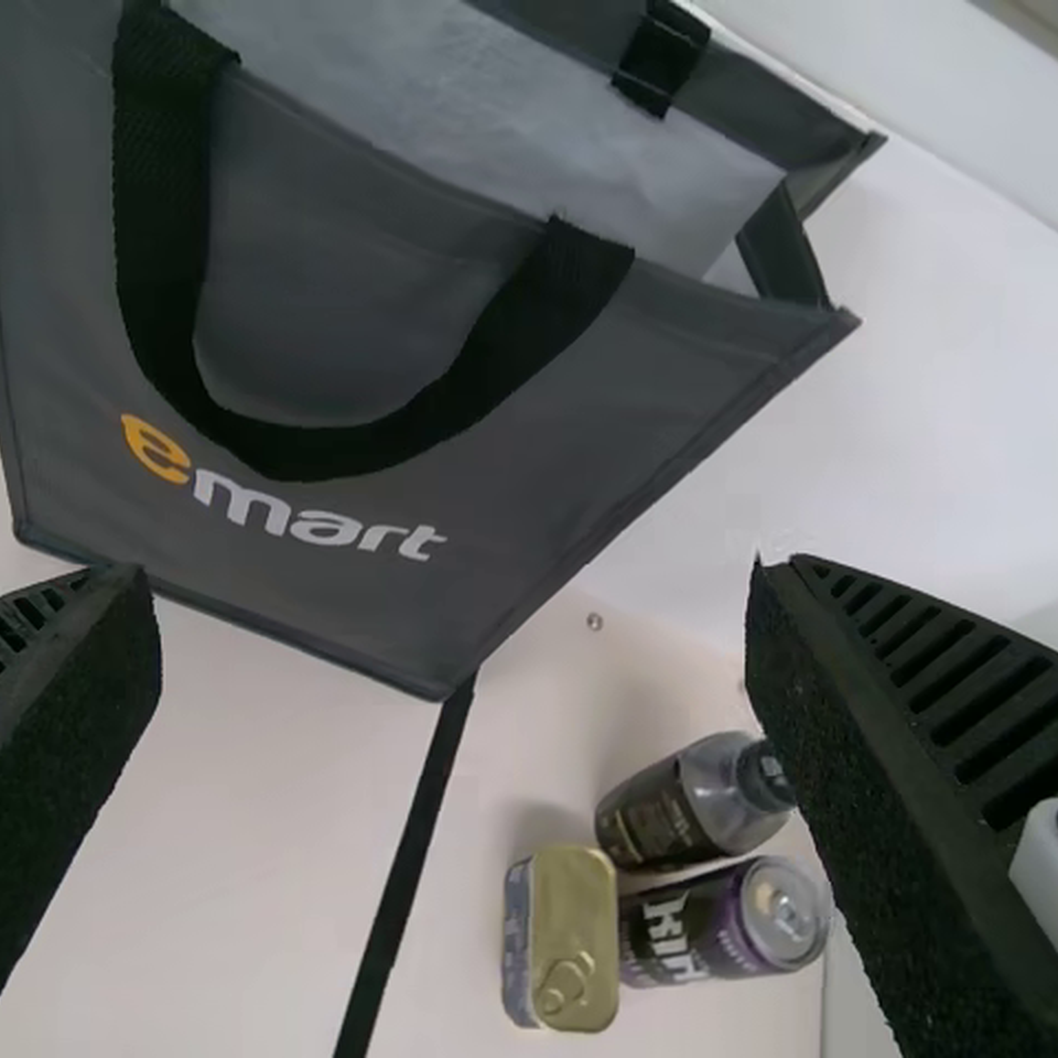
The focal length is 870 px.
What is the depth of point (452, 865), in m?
0.539
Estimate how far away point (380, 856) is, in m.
0.524
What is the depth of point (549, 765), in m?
0.599
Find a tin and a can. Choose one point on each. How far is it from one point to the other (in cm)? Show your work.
Tin: at (569, 918), depth ≈ 50.6 cm
Can: at (702, 931), depth ≈ 46.1 cm
Difference in the image plane ≈ 6.9 cm
Depth difference = 50.6 − 46.1 = 4.5 cm
Distance = √(difference in the image plane² + depth difference²) = √(6.9² + 4.5²) = 8.2 cm
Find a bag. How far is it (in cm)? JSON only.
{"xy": [54, 287], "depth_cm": 31.9}
